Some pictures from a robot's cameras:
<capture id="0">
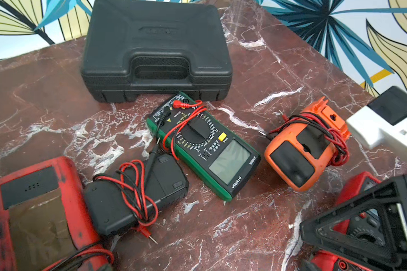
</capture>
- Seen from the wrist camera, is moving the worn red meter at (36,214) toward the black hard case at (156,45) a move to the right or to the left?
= right
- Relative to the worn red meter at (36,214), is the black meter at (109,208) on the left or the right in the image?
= right
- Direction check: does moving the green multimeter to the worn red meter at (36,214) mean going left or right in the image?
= left
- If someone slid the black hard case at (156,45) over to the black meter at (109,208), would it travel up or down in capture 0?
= down
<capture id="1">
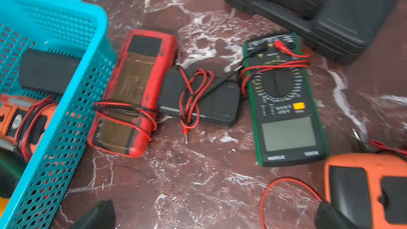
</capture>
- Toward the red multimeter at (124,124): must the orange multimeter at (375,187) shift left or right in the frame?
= left
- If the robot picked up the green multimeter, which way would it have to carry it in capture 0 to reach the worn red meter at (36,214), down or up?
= down
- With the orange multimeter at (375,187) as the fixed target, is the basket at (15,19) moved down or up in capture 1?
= down
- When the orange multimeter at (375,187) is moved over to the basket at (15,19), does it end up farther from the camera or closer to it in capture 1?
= farther
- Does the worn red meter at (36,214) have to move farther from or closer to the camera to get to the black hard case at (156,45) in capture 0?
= farther
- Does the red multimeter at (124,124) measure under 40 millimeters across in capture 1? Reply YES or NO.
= NO
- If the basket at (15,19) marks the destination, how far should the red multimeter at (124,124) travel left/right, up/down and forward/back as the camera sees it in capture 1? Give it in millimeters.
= 234 to the left, 164 up, 85 forward
